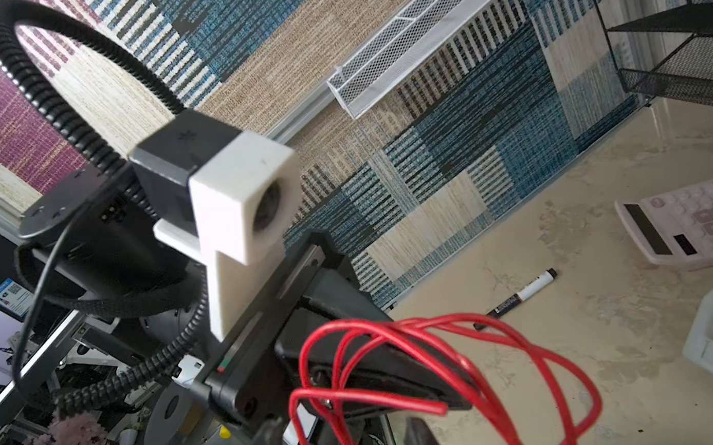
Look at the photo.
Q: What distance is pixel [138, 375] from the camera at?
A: 16.0 cm
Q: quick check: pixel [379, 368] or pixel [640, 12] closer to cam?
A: pixel [379, 368]
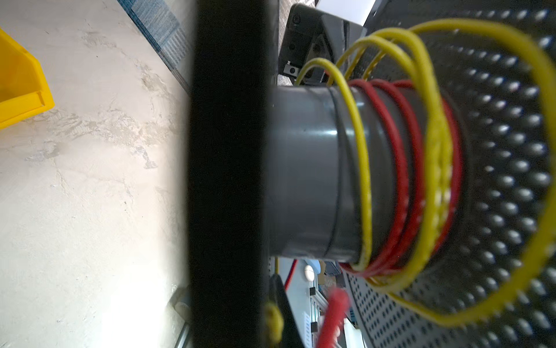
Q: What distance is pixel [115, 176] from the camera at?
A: 38.1 cm
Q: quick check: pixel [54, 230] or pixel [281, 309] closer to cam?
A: pixel [281, 309]
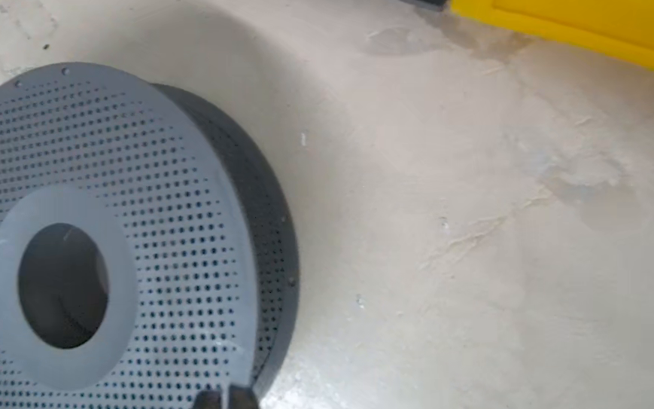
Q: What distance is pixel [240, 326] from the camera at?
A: 20.8 cm
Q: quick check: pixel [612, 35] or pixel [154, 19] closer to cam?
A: pixel [612, 35]
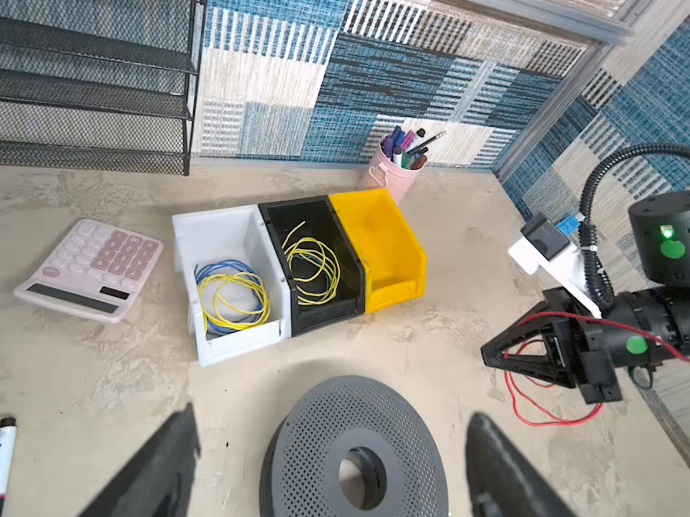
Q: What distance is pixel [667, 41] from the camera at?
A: 70.0 cm
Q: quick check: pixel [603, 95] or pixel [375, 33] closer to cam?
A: pixel [375, 33]
